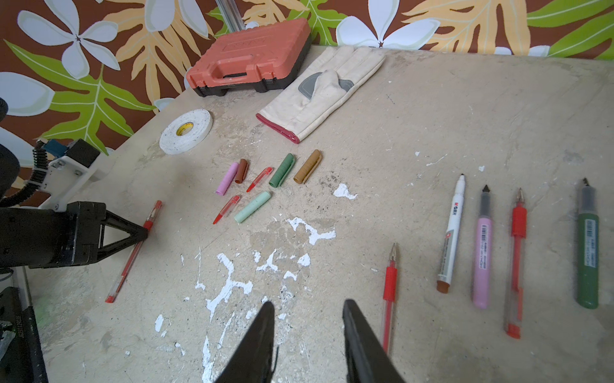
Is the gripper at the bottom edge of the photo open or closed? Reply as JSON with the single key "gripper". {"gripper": "open"}
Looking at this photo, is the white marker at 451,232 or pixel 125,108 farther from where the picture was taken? pixel 125,108
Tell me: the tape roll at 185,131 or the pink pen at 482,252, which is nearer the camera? pink pen
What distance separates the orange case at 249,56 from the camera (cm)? 45.7
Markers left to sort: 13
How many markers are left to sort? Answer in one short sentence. There are 13 markers left to sort.
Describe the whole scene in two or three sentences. Pens, markers and caps are spread over a worn surface, along with a roll of tape, a glove and a hard plastic case. A black robotic gripper reaches in from the left, and the dark fingers of another show at the bottom edge. Behind it all is a backdrop patterned with big leaves and flowers.
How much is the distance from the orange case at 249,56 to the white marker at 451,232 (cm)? 47.0
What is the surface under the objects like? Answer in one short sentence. It is a flat, greyish-beige surface with stains and white patches.
